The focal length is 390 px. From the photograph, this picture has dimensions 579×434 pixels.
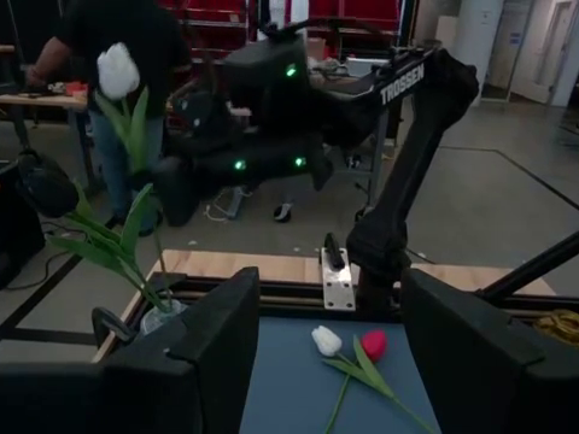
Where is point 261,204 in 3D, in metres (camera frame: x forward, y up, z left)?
(2.929, 0.093, 0.209)

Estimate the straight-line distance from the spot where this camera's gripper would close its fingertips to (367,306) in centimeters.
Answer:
54.0

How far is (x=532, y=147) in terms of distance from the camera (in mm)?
4709

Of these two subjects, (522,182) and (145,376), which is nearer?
(145,376)

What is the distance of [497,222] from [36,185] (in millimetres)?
3083

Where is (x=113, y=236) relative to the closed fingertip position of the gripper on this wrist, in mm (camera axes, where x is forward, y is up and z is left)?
(282, 0, 187)

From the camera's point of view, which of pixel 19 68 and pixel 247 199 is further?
pixel 19 68

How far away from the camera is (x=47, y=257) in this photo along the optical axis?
227.6cm

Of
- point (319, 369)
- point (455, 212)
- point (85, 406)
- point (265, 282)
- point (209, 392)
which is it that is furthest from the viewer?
point (455, 212)

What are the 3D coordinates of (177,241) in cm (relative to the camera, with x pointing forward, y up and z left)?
(240.2, -15.2, 67.9)

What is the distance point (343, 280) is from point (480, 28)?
560.6 cm

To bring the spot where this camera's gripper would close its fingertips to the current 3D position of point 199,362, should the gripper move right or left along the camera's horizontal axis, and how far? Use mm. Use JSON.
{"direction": "left", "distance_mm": 27}

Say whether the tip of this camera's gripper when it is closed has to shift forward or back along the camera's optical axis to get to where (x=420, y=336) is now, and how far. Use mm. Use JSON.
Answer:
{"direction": "back", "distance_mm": 18}

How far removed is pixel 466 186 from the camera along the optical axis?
137.23 inches

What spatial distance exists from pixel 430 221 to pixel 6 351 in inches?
101.14

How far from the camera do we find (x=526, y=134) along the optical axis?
5073mm

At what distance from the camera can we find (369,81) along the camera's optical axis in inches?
18.48

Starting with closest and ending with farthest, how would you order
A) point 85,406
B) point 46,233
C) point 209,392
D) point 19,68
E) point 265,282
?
point 85,406 < point 209,392 < point 265,282 < point 46,233 < point 19,68

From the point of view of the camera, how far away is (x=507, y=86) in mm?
5611

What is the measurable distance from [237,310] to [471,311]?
0.153ft

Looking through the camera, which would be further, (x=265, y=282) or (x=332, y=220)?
(x=332, y=220)

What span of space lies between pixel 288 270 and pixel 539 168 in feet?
13.94

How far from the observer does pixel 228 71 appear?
349 millimetres

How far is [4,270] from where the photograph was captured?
203.7 cm

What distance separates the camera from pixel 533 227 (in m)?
2.81

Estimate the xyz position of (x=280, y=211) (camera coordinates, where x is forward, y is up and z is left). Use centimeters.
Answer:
(272.2, 3.7, 6.1)

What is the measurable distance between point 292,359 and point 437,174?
11.711ft
